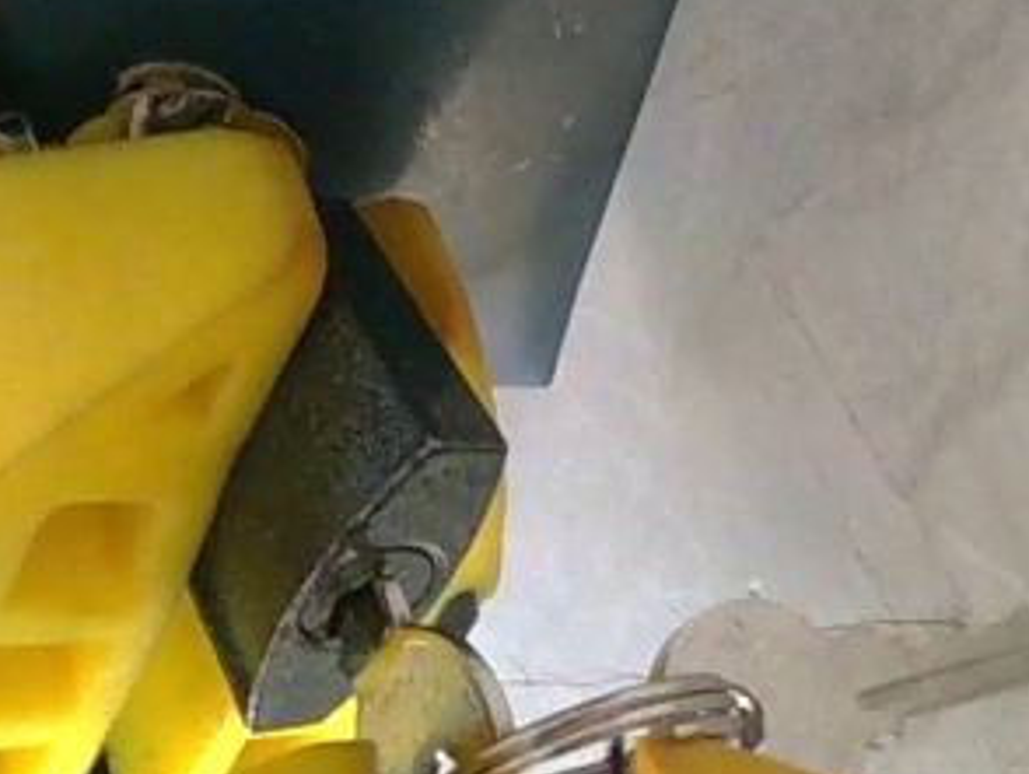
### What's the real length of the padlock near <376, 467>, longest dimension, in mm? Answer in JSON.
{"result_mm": 34}

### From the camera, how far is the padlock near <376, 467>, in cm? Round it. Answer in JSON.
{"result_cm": 9}

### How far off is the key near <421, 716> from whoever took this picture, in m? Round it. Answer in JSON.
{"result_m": 0.09}

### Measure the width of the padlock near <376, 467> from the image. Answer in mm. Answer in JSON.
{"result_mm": 18}

